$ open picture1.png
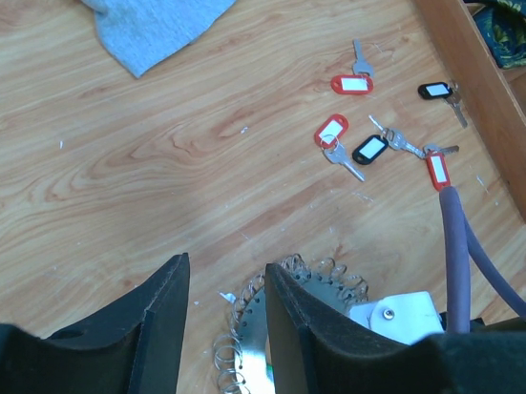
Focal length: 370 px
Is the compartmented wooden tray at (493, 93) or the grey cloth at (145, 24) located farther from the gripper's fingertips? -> The compartmented wooden tray.
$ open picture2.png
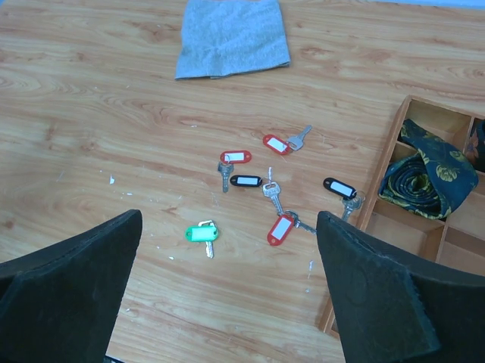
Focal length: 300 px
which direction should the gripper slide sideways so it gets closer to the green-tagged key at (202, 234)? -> Left.
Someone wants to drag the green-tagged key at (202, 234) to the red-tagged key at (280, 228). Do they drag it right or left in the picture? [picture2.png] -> Right.
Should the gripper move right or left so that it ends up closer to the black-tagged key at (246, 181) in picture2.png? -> Right.
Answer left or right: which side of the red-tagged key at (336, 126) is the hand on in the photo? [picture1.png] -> Left.
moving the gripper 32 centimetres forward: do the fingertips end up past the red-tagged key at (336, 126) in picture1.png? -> Yes.
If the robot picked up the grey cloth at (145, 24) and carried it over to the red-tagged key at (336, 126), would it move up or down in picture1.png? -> Down.
